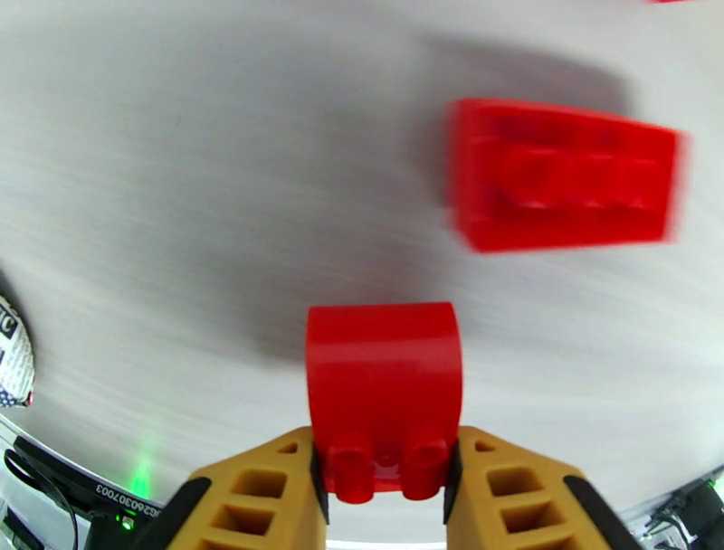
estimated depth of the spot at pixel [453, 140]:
9.0 cm
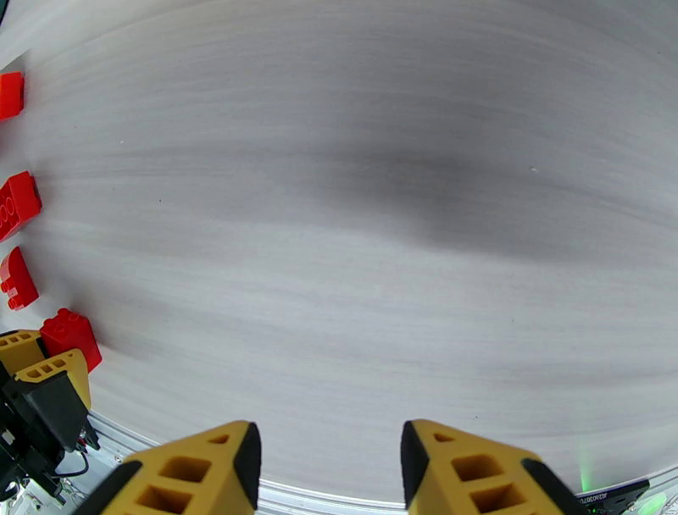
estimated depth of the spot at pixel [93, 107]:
13.6 cm
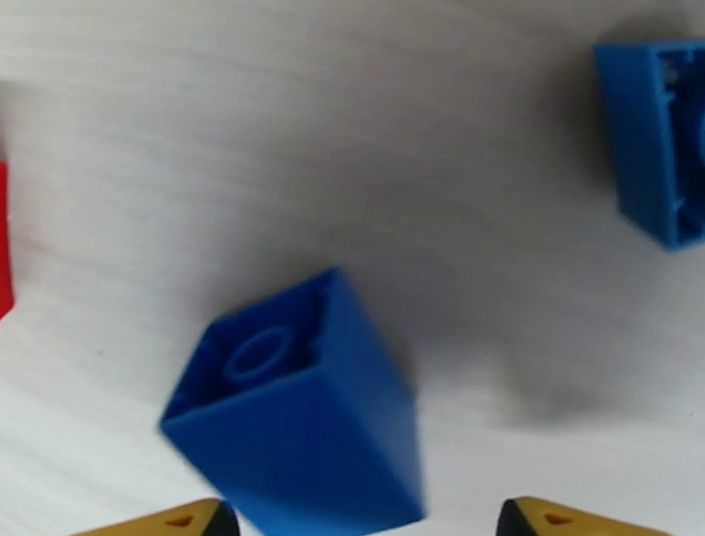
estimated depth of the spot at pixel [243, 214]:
8.3 cm
